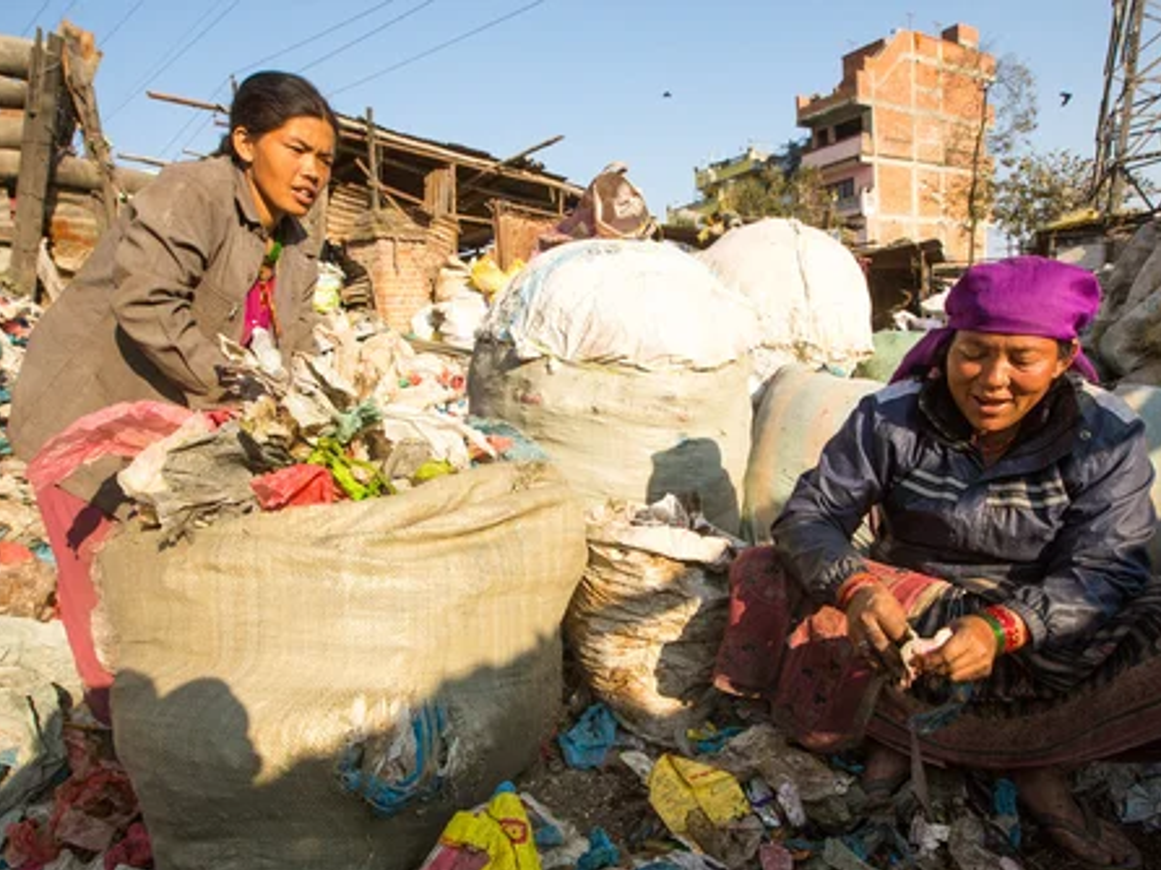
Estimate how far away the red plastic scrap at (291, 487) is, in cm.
177.8
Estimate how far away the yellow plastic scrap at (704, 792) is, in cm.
200.2
